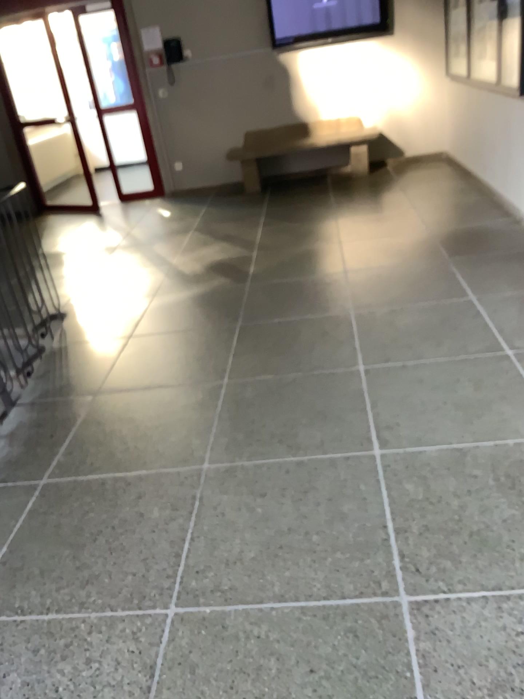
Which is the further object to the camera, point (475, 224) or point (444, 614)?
point (475, 224)

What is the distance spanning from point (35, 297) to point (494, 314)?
2649mm

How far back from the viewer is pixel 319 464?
7.48 feet

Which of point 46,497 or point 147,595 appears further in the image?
point 46,497

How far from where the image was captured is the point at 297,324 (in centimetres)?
343

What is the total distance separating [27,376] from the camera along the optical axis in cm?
333

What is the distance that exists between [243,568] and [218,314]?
2111 millimetres

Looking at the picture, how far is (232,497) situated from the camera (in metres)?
2.19

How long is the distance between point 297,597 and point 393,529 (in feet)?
1.30

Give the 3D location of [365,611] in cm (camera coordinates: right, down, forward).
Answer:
(29, 75, 167)

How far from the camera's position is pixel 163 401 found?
2889 mm

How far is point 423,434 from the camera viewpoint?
2.34 meters

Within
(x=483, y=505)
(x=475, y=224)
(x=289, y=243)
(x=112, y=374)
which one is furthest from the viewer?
(x=289, y=243)

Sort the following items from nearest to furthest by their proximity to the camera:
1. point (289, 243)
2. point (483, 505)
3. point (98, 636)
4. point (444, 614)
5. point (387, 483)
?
point (444, 614), point (98, 636), point (483, 505), point (387, 483), point (289, 243)

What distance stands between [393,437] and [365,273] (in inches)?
72.7

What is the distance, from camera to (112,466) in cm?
247

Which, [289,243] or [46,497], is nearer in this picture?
[46,497]

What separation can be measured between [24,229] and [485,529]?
312 cm

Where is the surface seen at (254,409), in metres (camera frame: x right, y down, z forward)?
(-0.04, 0.28, 2.69)

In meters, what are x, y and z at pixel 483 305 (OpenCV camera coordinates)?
(1.22, -0.23, 3.28)

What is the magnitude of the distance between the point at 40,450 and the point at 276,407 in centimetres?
108

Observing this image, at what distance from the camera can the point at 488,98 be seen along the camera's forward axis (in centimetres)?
478

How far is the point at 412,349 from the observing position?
2965 millimetres
